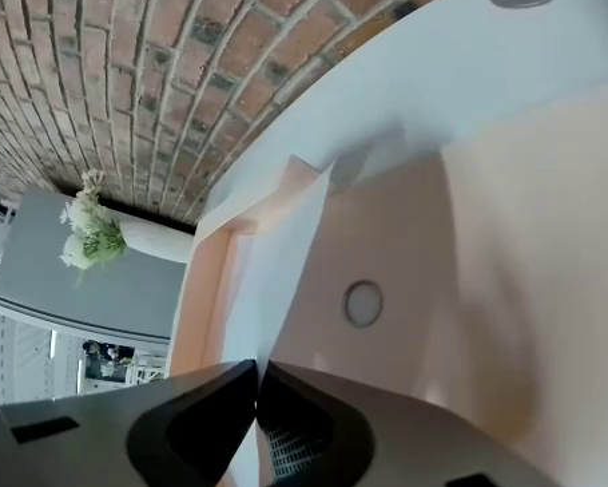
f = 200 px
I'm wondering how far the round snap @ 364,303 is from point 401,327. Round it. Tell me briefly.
Point 401,327 and the round snap @ 364,303 sit about 3 cm from each other.
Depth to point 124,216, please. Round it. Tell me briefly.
The z-distance from the camera to point 124,216 is 64 cm.
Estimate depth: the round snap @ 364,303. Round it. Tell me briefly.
The range from the camera to the round snap @ 364,303 is 12 cm.
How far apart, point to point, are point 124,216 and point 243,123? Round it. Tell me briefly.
The estimated distance from point 243,123 to point 124,216 is 69 cm.
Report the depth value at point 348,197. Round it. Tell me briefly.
Looking through the camera, point 348,197 is about 16 cm away.
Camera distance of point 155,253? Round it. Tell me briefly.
From where the picture was taken, point 155,253 is about 38 cm away.
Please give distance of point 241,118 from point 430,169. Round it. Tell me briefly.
The direct distance between point 241,118 and point 430,169 works out to 36 cm.
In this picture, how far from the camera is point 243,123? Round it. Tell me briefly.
In camera coordinates, point 243,123 has a depth of 36 cm.
